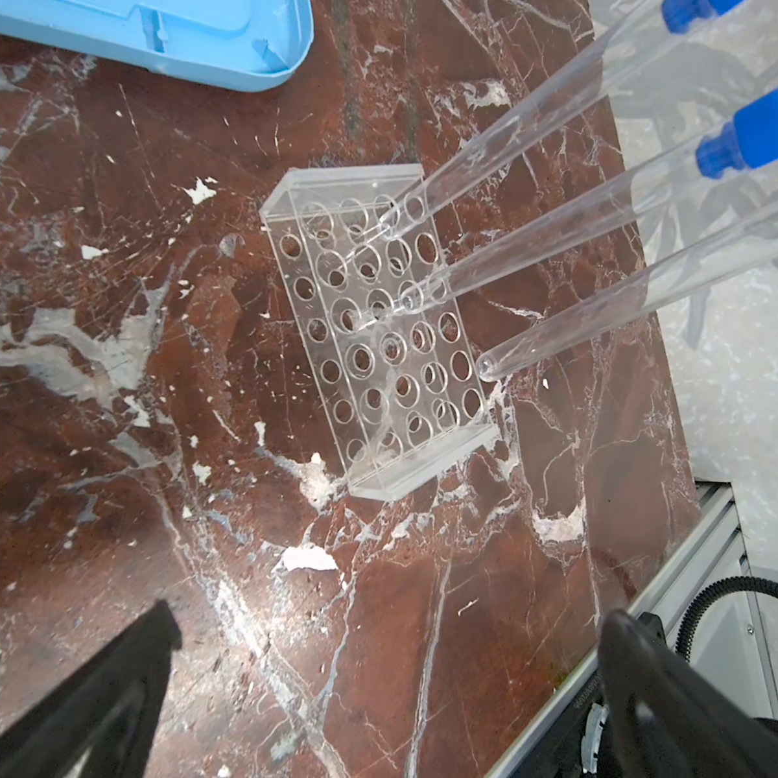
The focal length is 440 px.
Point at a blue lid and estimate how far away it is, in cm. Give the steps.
Location: (759, 136)
Opposite edges: (735, 114), (762, 165)
Size in pixels = sqrt((762 - 735)**2 + (165 - 114)**2) = 58 px
Real size ~ 1.5 cm
Depth = focal length * real size / size in pixels = 440 * 1.5 / 58 = 11.4 cm
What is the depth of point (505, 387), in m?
0.287
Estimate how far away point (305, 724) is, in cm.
19.0
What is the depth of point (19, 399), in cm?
14.7
